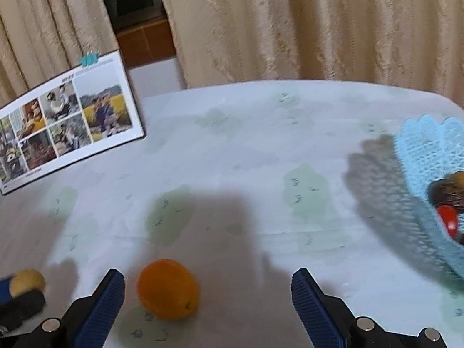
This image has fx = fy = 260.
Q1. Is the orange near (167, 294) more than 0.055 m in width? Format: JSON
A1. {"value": false}

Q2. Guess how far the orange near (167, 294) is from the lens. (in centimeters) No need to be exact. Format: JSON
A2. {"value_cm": 14}

